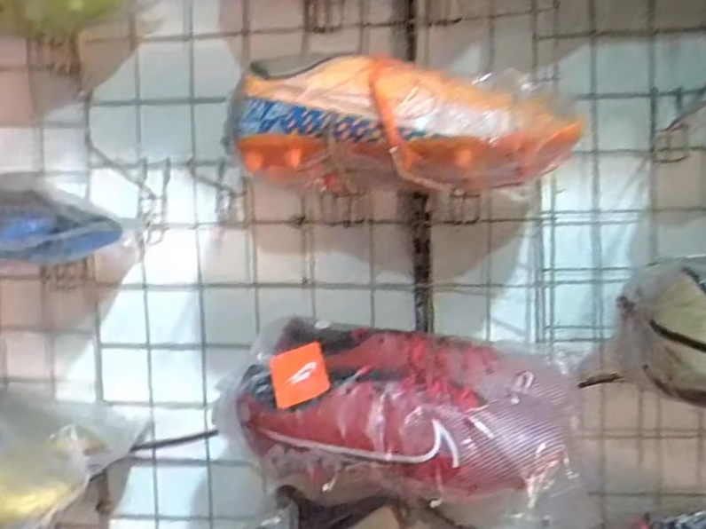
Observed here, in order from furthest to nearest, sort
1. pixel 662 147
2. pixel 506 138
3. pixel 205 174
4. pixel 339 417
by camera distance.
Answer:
pixel 205 174
pixel 662 147
pixel 339 417
pixel 506 138

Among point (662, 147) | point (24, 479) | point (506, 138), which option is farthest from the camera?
point (662, 147)

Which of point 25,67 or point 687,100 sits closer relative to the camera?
point 687,100

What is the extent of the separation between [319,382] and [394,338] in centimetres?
6.8

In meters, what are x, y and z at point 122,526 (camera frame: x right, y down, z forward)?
(-0.236, 0.269, 0.636)

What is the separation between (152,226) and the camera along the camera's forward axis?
0.60 m

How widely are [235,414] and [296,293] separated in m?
0.15

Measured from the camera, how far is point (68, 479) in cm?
48.7

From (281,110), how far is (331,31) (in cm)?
18.0

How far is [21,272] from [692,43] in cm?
66.4

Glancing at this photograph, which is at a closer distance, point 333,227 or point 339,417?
point 339,417

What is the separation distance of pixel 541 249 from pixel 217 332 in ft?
1.04

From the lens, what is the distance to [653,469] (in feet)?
1.89

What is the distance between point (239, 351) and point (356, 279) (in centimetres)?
13.7

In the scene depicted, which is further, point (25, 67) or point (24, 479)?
point (25, 67)

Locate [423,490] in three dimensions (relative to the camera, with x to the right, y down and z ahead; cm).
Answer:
(4.8, 15.3, 41.9)

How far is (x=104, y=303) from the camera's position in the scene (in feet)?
2.04

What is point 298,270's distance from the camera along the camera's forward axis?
1.953ft

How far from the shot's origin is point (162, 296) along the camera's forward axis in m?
0.61

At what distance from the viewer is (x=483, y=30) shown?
54.3 centimetres

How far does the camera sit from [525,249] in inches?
22.26

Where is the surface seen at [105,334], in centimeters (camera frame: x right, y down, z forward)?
(-24.9, 7.0, 62.4)

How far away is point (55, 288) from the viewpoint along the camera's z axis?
62.3cm
